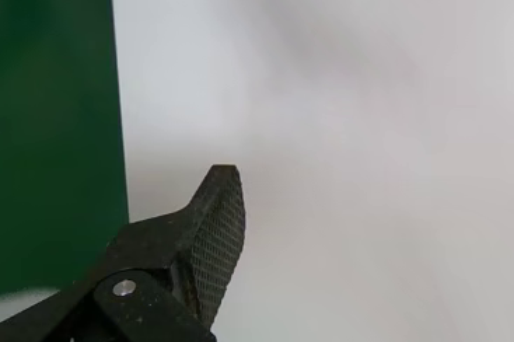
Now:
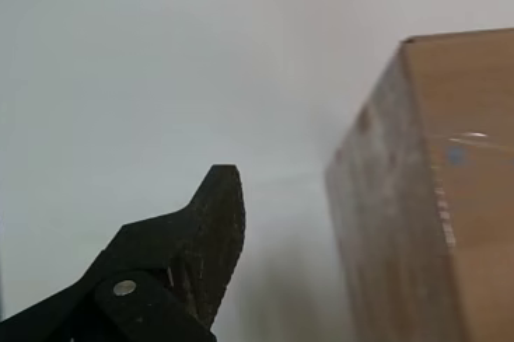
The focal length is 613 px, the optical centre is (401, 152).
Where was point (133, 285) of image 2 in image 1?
on the gripper
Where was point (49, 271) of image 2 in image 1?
out of view
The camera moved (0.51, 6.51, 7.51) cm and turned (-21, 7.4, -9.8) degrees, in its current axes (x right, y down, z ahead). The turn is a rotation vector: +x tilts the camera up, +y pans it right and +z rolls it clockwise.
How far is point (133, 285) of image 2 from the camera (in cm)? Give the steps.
In image 1: it moves with the camera, so can't triangulate
Depth by eye ≈ 10.1 cm
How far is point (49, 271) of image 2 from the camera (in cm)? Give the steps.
In image 1: out of view, so can't triangulate
Depth by eye ≈ 37.6 cm
